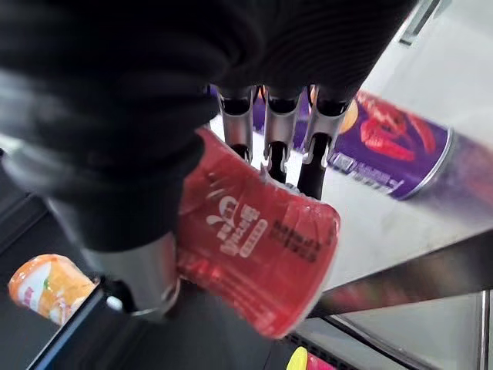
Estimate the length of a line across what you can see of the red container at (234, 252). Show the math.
Physical size ≈ 4.8 cm
Edges: (211, 291), (277, 183)
Size in pixels = √((277 - 211)² + (291 - 183)²) = 127 px
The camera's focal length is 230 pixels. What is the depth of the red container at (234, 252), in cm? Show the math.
Distance = focal length · physical size / size in pixels = 230 · 4.8 / 127 = 8.7 cm
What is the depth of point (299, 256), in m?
0.086
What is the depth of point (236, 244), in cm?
8.6
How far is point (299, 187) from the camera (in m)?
0.152
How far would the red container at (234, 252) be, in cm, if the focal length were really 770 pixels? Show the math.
Distance = focal length · physical size / size in pixels = 770 · 4.8 / 127 = 29.1 cm
